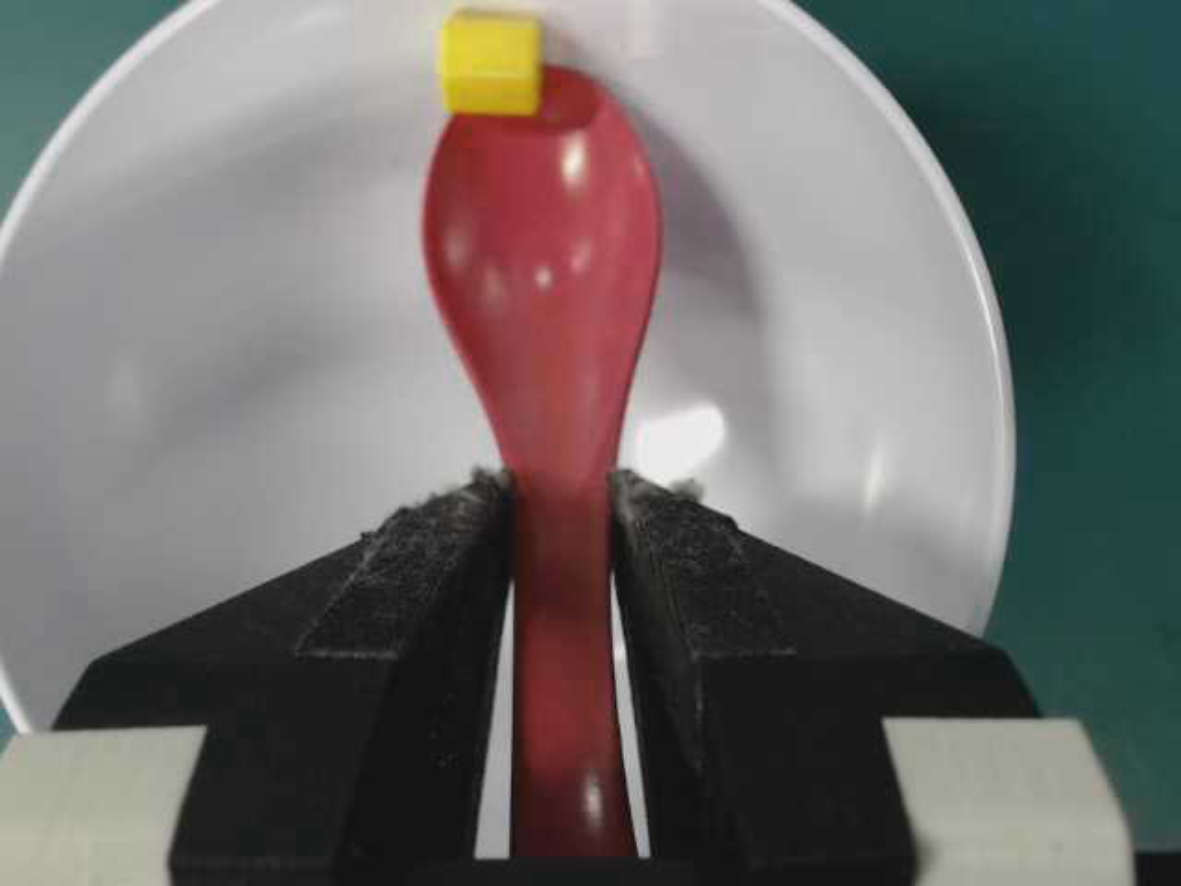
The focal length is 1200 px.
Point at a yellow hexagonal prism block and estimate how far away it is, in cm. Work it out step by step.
Location: (491, 63)
Opposite edges: (438, 62), (543, 62)
Size in pixels = 543 - 438 = 105 px
True size: about 1.6 cm
Depth = focal length * true size / size in pixels = 1200 * 1.6 / 105 = 18.3 cm
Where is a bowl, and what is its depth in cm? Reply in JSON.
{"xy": [222, 371], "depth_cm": 21.2}
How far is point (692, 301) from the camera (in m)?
0.217
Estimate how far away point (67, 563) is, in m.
0.190
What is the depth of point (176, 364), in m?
0.205
